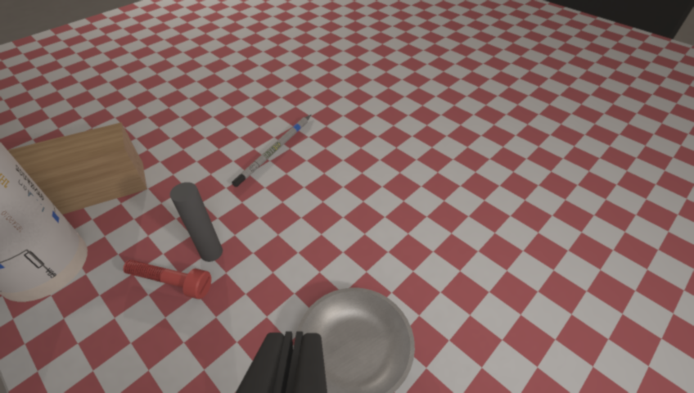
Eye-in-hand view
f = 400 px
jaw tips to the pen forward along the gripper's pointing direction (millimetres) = 346
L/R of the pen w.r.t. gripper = left
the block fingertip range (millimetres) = 356
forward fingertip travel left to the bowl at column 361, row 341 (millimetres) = 162
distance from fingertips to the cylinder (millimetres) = 238
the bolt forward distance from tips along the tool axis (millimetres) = 189
